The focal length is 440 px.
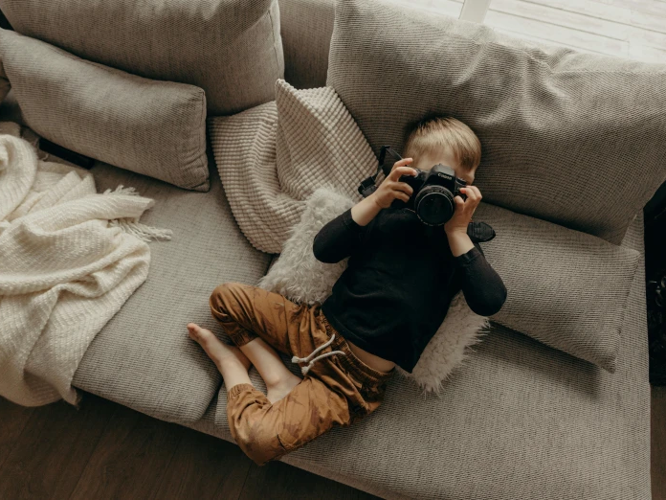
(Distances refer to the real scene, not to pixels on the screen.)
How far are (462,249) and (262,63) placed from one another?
0.71 metres

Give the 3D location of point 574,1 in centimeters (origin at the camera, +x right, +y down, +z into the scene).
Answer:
(97, -100, 177)

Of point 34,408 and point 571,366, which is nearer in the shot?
point 571,366

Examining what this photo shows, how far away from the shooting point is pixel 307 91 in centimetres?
109

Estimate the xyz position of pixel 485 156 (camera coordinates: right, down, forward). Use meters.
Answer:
(0.36, -0.22, 1.03)

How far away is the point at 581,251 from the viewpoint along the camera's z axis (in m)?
1.03

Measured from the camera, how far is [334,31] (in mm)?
1069

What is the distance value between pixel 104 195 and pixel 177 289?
33 cm

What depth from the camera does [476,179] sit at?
1071mm

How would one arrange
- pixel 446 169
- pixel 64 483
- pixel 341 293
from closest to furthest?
pixel 446 169 → pixel 341 293 → pixel 64 483

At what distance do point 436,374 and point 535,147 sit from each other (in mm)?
559

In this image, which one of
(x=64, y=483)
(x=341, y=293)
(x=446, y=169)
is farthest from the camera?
(x=64, y=483)

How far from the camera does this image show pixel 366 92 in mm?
1064

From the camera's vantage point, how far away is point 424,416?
1.01 meters

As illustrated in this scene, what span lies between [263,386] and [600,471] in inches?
30.4

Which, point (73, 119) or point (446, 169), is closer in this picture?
point (446, 169)

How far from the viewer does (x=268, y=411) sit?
975mm

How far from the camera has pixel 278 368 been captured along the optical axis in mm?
1067

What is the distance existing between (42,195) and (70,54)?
1.32 feet

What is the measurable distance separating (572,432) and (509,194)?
1.84ft

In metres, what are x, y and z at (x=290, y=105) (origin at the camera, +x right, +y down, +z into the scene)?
(-0.11, -0.36, 1.09)

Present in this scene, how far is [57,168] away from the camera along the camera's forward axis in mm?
1269
